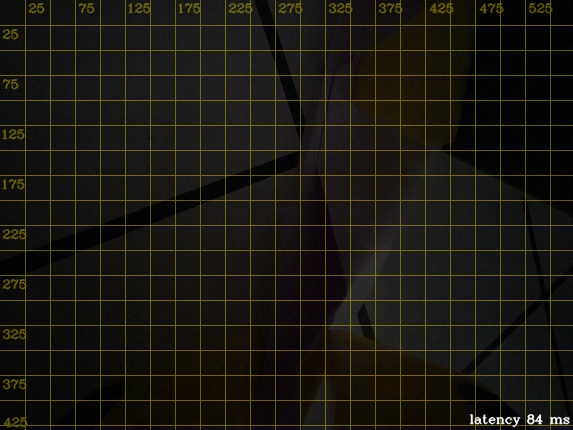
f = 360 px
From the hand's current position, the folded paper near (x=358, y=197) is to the right.
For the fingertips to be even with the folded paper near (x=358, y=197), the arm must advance 3 centimetres.
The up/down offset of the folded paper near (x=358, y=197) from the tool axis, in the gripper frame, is 3 centimetres up.
